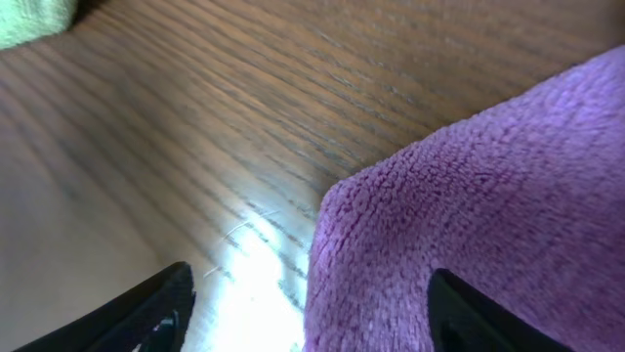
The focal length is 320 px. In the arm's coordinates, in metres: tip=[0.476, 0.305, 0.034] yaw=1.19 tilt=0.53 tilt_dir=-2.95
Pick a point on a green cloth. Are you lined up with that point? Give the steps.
Green cloth: pixel (33, 19)
Where the gripper would land: (335, 262)
Offset right in the picture ≈ -0.167 m
Offset up in the picture ≈ 0.118 m
Picture right, in the arm's axes = (cos(yaw), sin(yaw)) = (cos(1.19), sin(1.19)) = (0.372, 0.928)
Picture up, in the arm's axes = (-sin(yaw), cos(yaw)) = (-0.928, 0.372)
Move = offset right * picture right + offset up * picture up = -0.167 * (0.372, 0.928) + 0.118 * (-0.928, 0.372) = (-0.172, -0.111) m
Goal = tip + move = (0.476, 0.305) + (-0.172, -0.111) = (0.304, 0.194) m
Length of the move = sqrt((-0.172)^2 + (-0.111)^2) = 0.205 m
Lined up (within 0.02 m)? 0.205 >= 0.02, so no
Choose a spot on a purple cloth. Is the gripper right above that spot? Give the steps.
Purple cloth: pixel (491, 203)
Where the gripper would land: (335, 262)
Offset right in the picture ≈ 0.056 m
Offset up in the picture ≈ 0.025 m
Picture right, in the arm's axes = (cos(yaw), sin(yaw)) = (cos(1.19), sin(1.19)) = (0.372, 0.928)
Picture up, in the arm's axes = (-sin(yaw), cos(yaw)) = (-0.928, 0.372)
Move = offset right * picture right + offset up * picture up = 0.056 * (0.372, 0.928) + 0.025 * (-0.928, 0.372) = (-0.002, 0.061) m
Goal = tip + move = (0.476, 0.305) + (-0.002, 0.061) = (0.474, 0.366) m
Length of the move = sqrt((-0.002)^2 + 0.061^2) = 0.061 m
Lined up (within 0.02 m)? 0.061 >= 0.02, so no
